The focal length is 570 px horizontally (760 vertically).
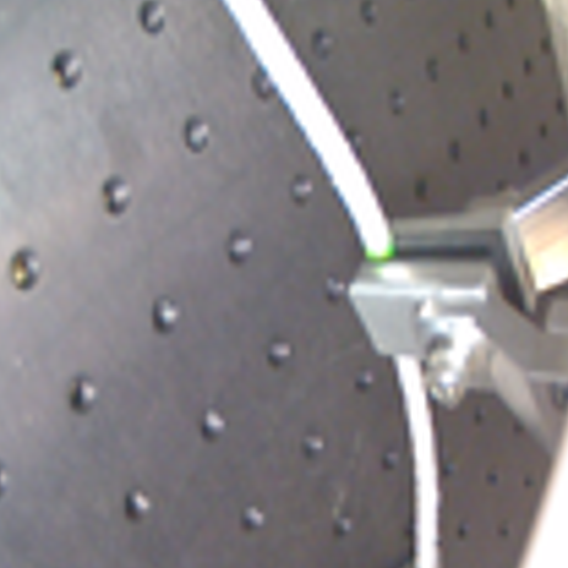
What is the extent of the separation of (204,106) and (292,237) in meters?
0.037

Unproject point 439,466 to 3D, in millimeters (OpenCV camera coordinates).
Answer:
(57, 50, 199)

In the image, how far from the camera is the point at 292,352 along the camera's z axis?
15.7cm

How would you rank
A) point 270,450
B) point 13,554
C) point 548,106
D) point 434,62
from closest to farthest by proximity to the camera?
point 13,554 → point 270,450 → point 434,62 → point 548,106

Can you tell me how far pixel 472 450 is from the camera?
0.212 meters

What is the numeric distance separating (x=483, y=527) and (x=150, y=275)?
16.4cm

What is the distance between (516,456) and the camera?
0.235 metres

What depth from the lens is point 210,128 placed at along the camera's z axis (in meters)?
0.140

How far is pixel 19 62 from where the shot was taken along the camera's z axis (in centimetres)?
10.9

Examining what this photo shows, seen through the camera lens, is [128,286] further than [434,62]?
No

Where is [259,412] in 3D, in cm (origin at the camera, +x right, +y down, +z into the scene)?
(-0.6, 2.5, 15.0)

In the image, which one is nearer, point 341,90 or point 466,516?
point 341,90

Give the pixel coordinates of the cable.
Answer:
(297, 101)

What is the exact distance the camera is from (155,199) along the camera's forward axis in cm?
13.1

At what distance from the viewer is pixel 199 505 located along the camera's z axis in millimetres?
139

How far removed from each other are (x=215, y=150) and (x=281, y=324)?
0.039m

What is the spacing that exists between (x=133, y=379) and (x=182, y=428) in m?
0.016

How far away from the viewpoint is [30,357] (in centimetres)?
11.2
